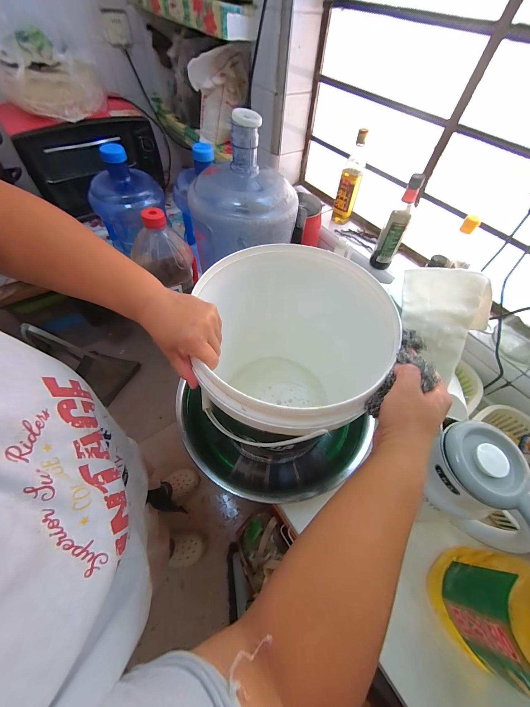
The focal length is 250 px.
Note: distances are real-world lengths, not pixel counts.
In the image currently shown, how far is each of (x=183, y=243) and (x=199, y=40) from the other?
919 mm

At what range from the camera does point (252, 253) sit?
1.432 feet

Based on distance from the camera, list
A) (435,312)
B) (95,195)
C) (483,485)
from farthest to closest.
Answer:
(95,195) → (435,312) → (483,485)

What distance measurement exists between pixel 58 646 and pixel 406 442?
28.7cm

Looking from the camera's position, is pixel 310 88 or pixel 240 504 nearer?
pixel 310 88

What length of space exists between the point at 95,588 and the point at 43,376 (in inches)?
6.98

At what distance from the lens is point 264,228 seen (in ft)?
1.799

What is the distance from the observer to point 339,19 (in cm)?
68.8

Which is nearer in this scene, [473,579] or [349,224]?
[473,579]

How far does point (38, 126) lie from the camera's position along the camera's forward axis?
2.950 feet

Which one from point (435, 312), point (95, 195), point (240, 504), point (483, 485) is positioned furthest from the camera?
point (240, 504)

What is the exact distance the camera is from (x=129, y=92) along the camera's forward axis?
1190 millimetres

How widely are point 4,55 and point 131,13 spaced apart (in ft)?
1.994

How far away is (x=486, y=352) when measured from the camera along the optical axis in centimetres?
64.0

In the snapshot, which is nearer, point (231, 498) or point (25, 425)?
point (25, 425)

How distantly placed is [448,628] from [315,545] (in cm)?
47.9

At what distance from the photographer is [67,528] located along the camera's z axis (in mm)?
190

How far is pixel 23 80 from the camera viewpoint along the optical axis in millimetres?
847

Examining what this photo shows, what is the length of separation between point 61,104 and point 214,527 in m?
1.716

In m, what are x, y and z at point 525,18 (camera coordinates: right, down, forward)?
(0.474, -0.610, 0.464)

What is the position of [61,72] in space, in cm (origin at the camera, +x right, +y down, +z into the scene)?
(-70.6, -97.3, 88.3)

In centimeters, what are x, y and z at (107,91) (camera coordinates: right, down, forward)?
(-71.5, -118.9, 115.6)

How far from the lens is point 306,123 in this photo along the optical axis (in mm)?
918
